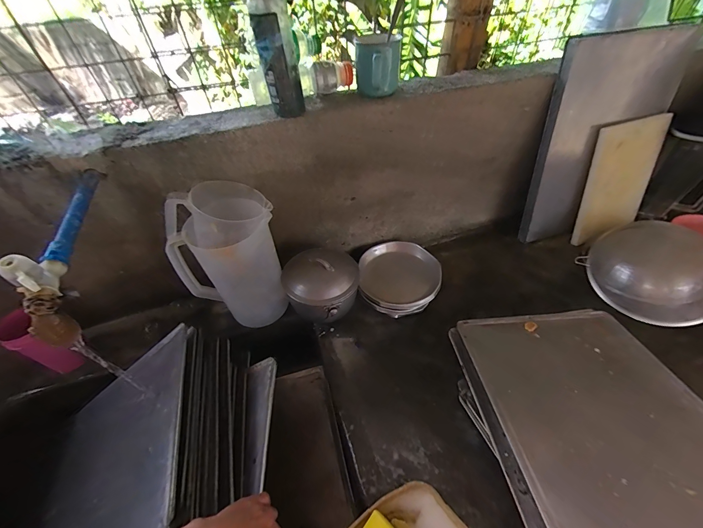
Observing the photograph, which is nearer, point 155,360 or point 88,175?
point 88,175

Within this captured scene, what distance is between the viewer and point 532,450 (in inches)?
17.78

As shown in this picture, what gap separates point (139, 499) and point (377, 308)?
1.646ft

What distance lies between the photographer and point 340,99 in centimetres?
59.6

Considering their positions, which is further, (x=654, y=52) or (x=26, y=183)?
(x=654, y=52)

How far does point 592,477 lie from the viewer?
416mm

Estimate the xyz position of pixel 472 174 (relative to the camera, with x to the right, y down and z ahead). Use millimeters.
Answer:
(295, -218, 748)

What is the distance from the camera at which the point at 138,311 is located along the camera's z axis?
74.0 centimetres

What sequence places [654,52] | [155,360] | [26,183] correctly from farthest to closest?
[654,52]
[155,360]
[26,183]

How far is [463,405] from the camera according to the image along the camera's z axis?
22.11 inches

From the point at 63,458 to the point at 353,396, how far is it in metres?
0.543

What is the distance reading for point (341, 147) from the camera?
0.605 metres

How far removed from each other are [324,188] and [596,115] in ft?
2.037

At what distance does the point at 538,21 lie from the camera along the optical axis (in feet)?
2.166

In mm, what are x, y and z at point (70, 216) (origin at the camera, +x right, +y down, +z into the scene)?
(-390, -66, 425)

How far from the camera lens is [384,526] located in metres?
0.402

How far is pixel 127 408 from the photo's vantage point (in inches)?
22.05

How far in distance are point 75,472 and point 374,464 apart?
1.730 feet

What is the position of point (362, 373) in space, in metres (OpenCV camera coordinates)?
(0.022, 0.220, 0.617)

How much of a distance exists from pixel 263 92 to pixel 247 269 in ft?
1.079

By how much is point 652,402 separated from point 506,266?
377mm

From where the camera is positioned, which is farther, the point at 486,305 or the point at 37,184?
the point at 486,305

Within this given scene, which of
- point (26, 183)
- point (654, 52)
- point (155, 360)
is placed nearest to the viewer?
point (26, 183)
